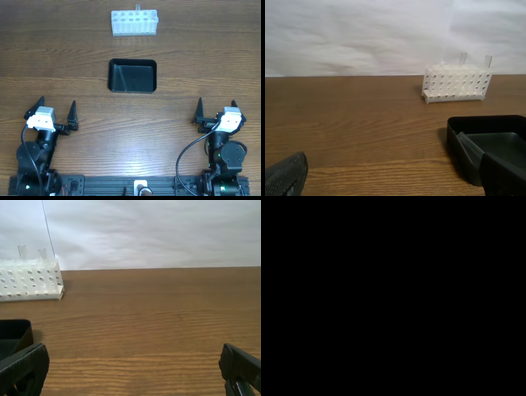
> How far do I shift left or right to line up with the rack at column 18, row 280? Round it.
Left: 30 cm.
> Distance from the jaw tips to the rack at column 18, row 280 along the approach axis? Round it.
Around 29 cm.
